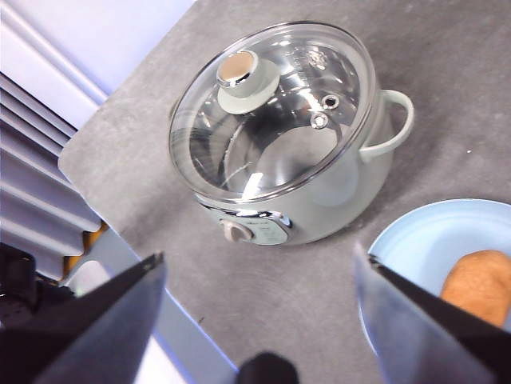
Compute the left/right, up/down and forward/back components of the move to the potato at (x=478, y=283), in the hand frame. (Unit: m) Count right and up and forward as positive.
Answer: (0.180, -0.107, 0.135)
